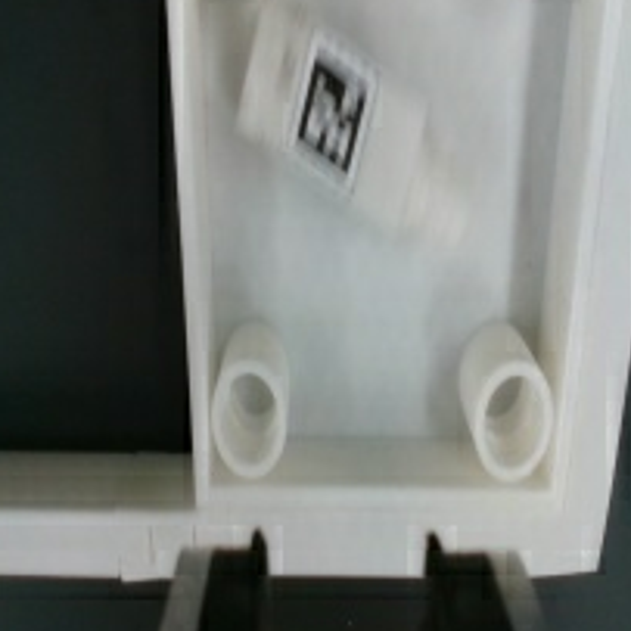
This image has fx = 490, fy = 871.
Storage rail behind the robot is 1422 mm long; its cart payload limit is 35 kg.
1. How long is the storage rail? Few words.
1422 mm
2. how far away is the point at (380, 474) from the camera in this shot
About 226mm.
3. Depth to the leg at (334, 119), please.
The camera is 194mm from the leg at (334, 119).
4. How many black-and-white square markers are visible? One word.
One
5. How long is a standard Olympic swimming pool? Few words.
50 metres
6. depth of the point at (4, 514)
Depth: 224mm.
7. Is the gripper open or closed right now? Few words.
Open, fingers apart
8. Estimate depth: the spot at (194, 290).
202mm, roughly.
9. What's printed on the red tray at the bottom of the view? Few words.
The tray is white, not red
